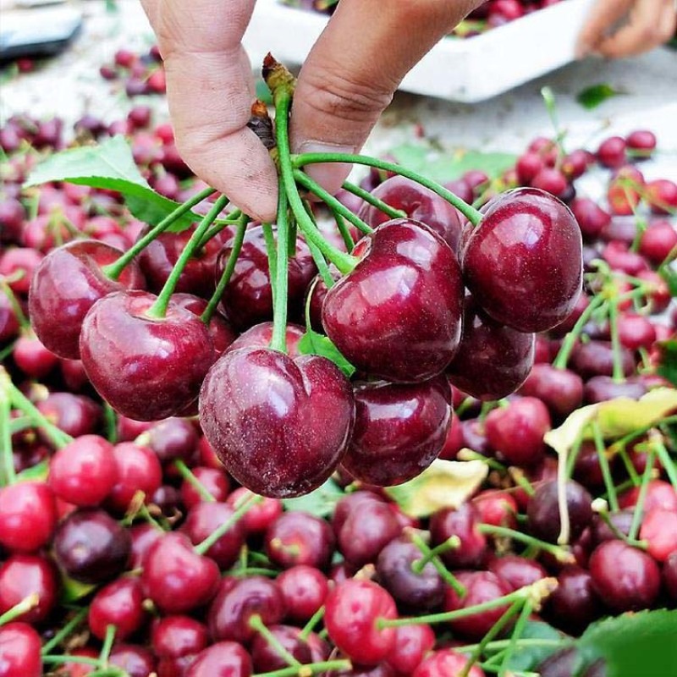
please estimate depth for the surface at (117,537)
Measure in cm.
approx. 32.6 cm
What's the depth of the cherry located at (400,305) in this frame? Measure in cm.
approx. 19.6 cm
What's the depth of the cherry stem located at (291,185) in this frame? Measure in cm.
approx. 20.8 cm
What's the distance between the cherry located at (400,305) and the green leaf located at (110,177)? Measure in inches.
approx. 2.8 in
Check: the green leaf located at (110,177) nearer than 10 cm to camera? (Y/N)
N
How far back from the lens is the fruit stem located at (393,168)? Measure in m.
approx. 0.209 m
